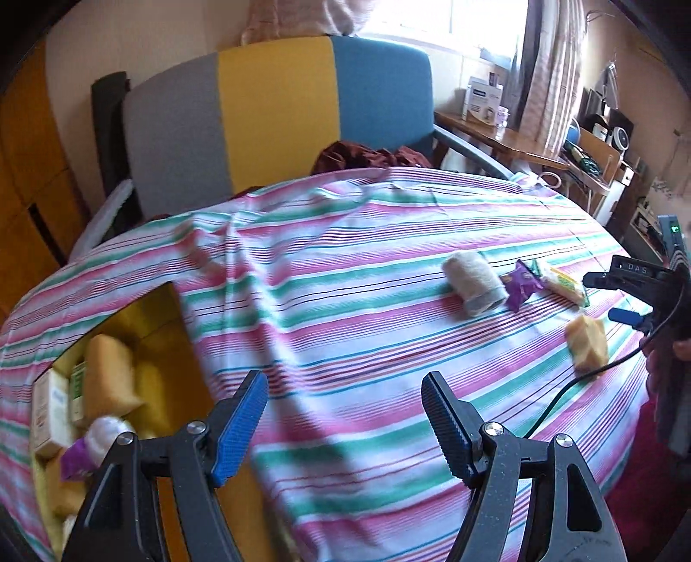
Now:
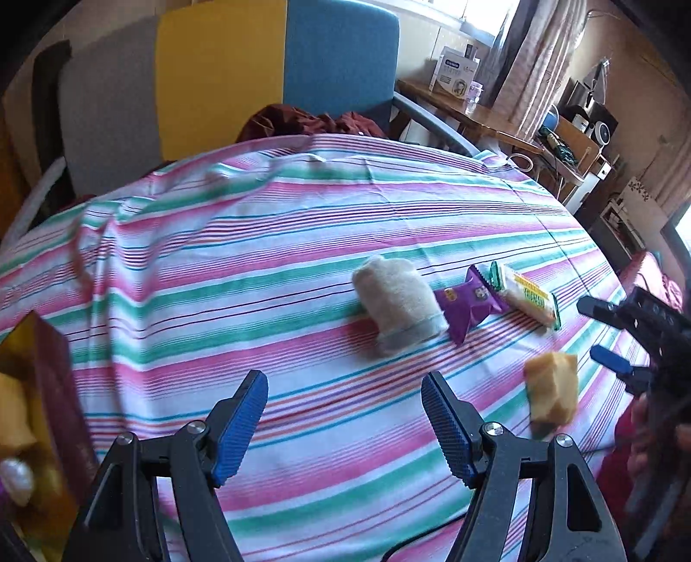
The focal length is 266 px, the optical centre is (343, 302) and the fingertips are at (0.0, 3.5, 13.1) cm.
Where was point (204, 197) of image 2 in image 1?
[313, 213]
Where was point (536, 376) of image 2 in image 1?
[573, 335]
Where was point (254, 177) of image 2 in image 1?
[351, 199]
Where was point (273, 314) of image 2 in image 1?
[390, 291]
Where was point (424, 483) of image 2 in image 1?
[506, 404]
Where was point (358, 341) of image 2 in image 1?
[450, 309]
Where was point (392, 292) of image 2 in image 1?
[471, 272]
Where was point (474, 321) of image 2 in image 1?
[524, 296]
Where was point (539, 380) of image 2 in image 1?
[576, 337]
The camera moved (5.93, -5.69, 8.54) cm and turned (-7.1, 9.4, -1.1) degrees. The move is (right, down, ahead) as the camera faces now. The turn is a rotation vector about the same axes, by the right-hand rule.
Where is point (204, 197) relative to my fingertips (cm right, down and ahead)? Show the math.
In image 1: (313, 213)
Lens distortion: too large to triangulate
Depth ≈ 25.6 cm
Right of the camera ≈ -15.9 cm
Down from the camera ≈ -11.9 cm
From the fingertips = (right, down, depth) - fingertips = (-15.9, -11.9, 25.6) - (0.0, 3.5, 13.1) = (-15.9, -15.4, 12.5) cm
Is that point where the fingertips would close? no
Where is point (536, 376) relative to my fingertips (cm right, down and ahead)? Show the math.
In image 1: (573, 335)
Lens distortion: large, but it mostly cancels out here
Without the rotation = (573, 335) rotated by (7.1, -9.4, 1.1) degrees = (504, 303)
Parallax in y = 303 - 376 = -73 px
Pixels from centre = 303 - 302 = 1 px
Depth = (focal length · move down - pixels from centre · move ahead) / parallax = (266 · (-5.69) - 1 · 8.54) / (-73) = (-1513.54 - 8.54) / (-73) = -1522.08 / (-73) = 20.9 cm
Right of the camera ≈ 19.5 cm
Down from the camera ≈ 7.4 cm
From the fingertips = (right, down, depth) - fingertips = (19.5, 7.4, 20.9) - (0.0, 3.5, 13.1) = (19.5, 3.9, 7.8) cm
Is that point where the fingertips would close? no
